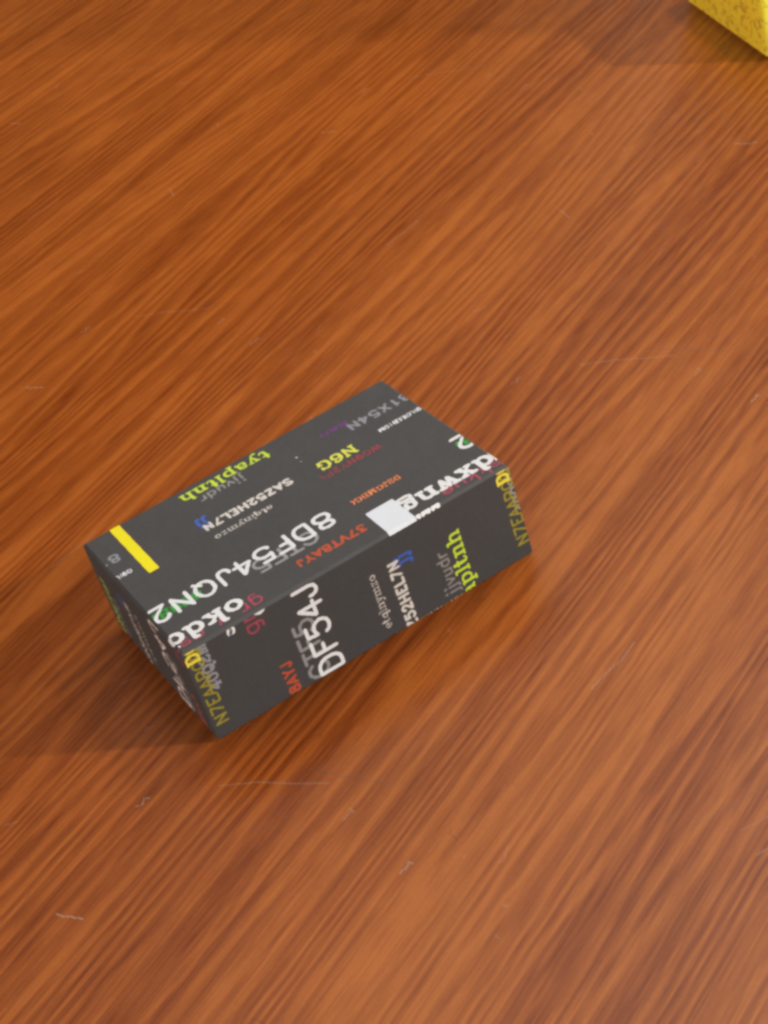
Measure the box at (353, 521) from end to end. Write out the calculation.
Actual size ≈ 11.1 cm
Edge pixels: (140, 648), (478, 447)
Apparent size = √((478 − 140)² + (648 − 447)²) = 393 px
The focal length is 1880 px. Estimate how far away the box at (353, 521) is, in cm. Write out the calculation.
Depth = focal length × actual size ÷ apparent size = 1880 × 11.1 ÷ 393 = 53.1 cm
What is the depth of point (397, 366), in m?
0.635
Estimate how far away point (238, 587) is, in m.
0.501
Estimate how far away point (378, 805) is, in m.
0.465
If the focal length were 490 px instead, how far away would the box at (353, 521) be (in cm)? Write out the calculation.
Depth = focal length × actual size ÷ apparent size = 490 × 11.1 ÷ 393 = 13.8 cm
